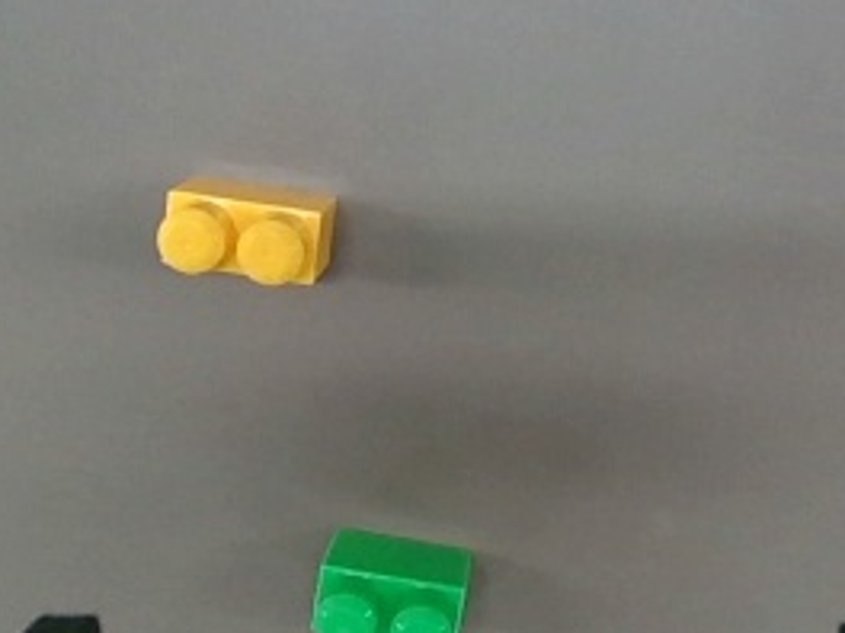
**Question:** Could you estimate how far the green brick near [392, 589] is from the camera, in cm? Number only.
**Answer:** 52.6

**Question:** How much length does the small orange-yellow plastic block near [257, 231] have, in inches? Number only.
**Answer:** 2.6

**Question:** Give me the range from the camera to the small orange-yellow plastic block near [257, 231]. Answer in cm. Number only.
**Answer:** 48.8

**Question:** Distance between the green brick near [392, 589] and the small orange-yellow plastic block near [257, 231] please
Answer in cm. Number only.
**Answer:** 16.6

